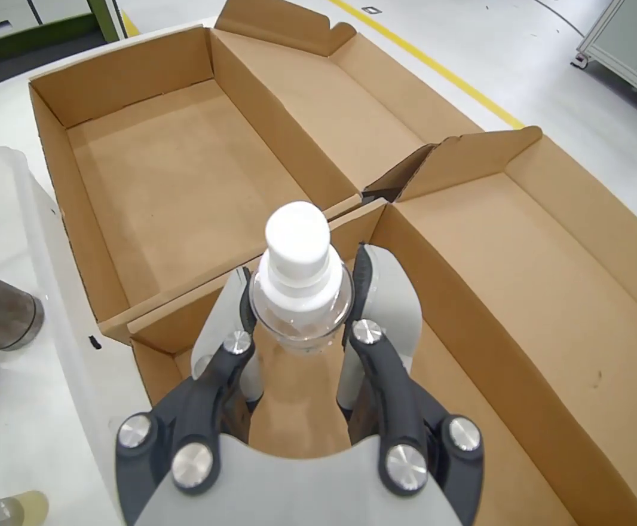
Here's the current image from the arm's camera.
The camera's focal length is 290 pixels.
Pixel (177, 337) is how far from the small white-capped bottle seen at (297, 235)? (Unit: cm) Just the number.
17.4

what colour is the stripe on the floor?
the stripe on the floor is yellow.

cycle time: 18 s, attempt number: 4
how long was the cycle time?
18 s

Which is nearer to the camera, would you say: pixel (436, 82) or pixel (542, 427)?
pixel (542, 427)

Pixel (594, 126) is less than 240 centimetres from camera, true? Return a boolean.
True

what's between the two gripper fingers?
a clear bottle with a white top

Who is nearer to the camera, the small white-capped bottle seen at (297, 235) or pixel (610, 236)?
small white-capped bottle seen at (297, 235)

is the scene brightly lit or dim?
brightly lit

